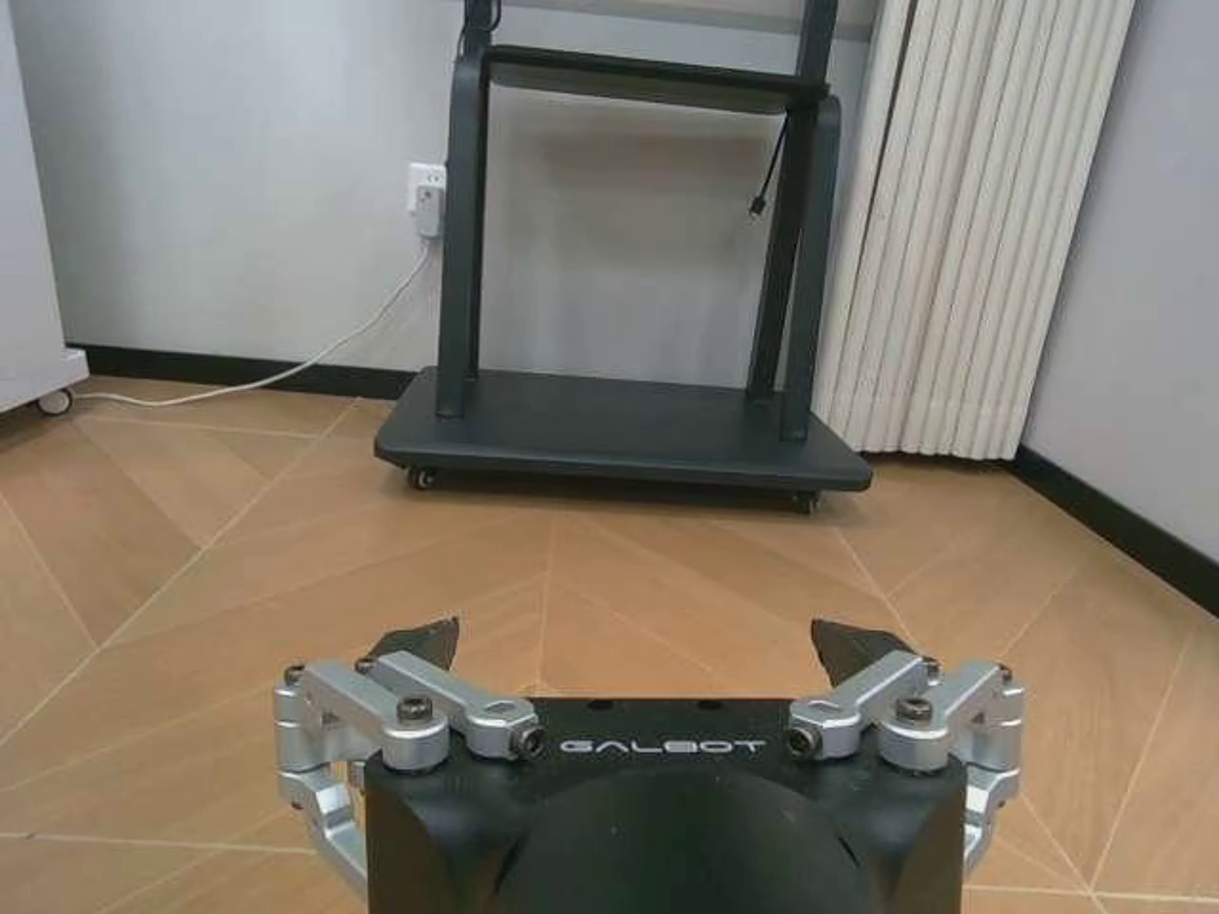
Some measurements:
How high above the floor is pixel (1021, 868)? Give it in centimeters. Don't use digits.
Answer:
zero centimetres
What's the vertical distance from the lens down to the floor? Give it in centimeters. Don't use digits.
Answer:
forty-three centimetres
